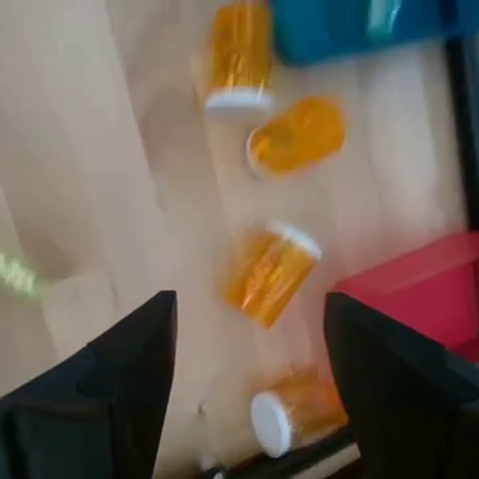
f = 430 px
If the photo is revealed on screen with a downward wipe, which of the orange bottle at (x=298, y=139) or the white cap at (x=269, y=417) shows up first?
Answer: the orange bottle
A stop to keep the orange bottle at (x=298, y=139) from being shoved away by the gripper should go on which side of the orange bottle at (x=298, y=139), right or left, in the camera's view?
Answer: right
